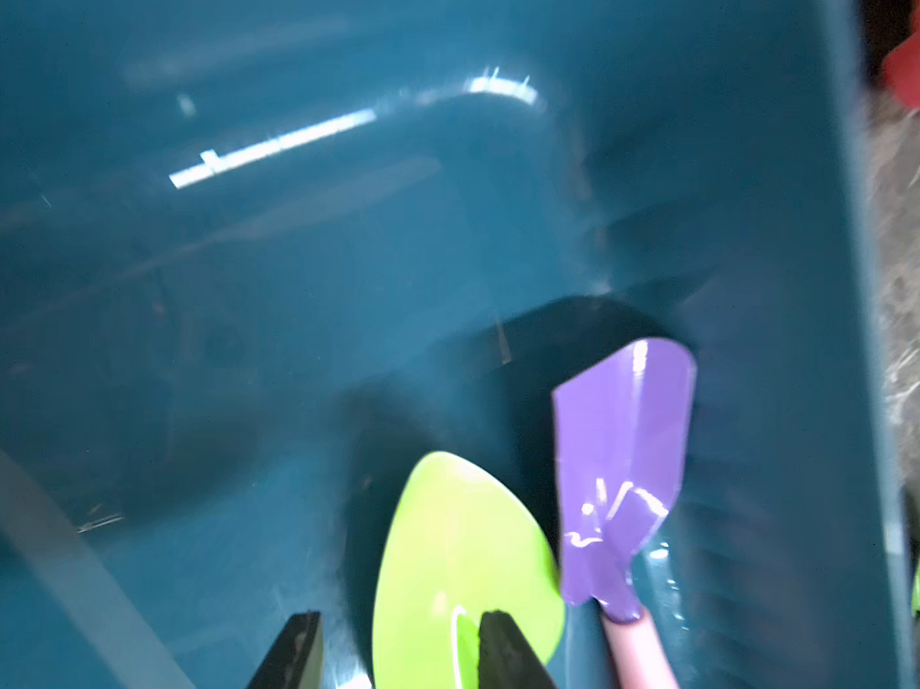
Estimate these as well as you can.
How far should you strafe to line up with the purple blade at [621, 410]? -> 75 millimeters to the right
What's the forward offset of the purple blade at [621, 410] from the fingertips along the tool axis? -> 67 millimeters
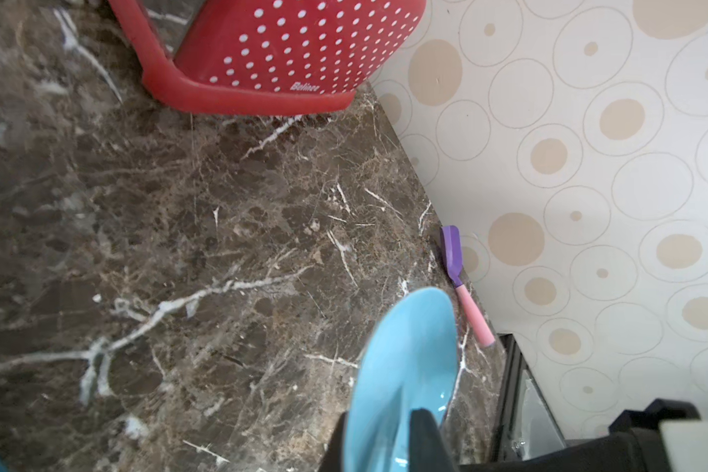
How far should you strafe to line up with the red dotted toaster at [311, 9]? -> 57 millimeters to the left
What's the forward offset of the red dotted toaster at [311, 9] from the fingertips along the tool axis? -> 243 millimeters
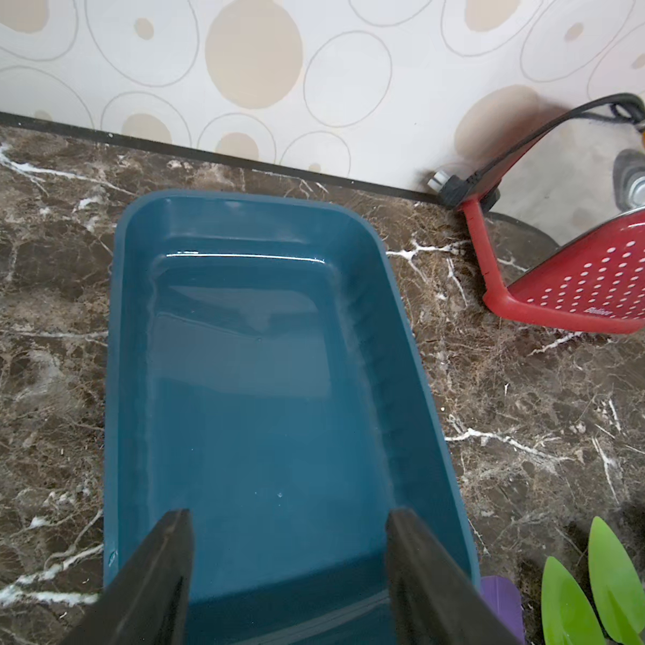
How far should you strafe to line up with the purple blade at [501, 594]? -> 187 millimeters to the right
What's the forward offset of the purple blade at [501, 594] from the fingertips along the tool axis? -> 118 millimeters
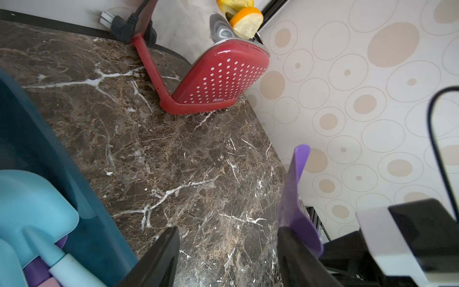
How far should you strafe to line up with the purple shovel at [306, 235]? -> 37 millimeters to the right
